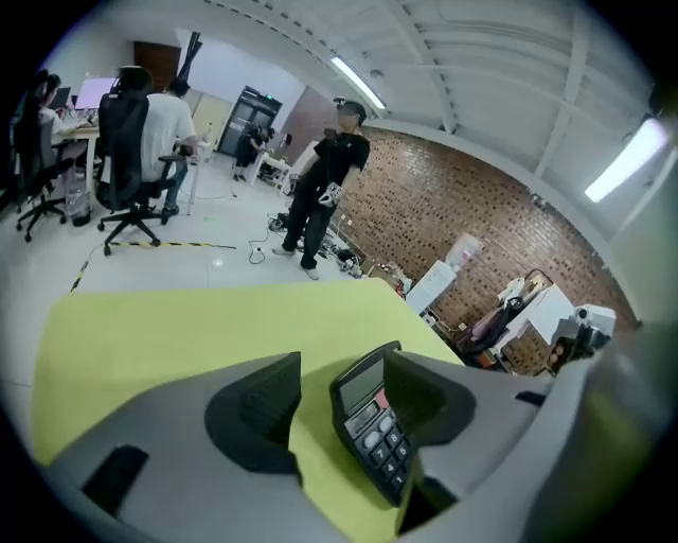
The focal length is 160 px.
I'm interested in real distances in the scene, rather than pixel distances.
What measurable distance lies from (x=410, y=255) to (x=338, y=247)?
1.16 metres

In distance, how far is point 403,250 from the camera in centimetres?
250.5

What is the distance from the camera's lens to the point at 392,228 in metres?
2.63

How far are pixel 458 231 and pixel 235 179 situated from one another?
4.57 metres

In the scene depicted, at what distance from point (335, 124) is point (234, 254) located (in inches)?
177.93

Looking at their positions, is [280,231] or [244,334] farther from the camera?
[280,231]

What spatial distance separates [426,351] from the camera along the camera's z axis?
290mm

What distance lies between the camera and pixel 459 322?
190.1 centimetres

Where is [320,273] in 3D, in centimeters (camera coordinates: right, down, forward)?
(-26.1, 0.0, 183.7)

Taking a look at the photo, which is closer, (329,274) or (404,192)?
(329,274)

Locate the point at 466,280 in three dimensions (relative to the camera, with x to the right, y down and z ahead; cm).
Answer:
(169.0, 10.1, 187.4)

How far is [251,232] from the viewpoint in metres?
1.70

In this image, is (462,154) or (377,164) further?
(377,164)

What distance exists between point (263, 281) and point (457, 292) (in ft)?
7.75

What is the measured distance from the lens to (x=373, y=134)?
2782mm

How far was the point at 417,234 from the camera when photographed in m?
2.34

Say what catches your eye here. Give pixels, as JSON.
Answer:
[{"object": "calculator", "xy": [375, 430]}]

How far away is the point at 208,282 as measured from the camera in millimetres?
912
